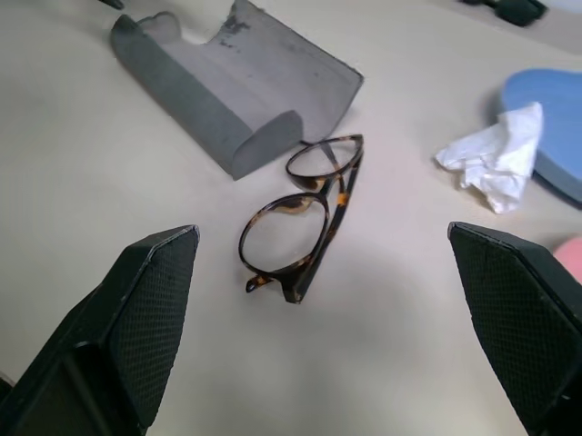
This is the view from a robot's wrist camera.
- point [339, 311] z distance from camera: 7 inches.
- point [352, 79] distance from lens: 10 inches.
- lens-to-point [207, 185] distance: 8 inches.
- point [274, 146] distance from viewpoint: 9 inches.
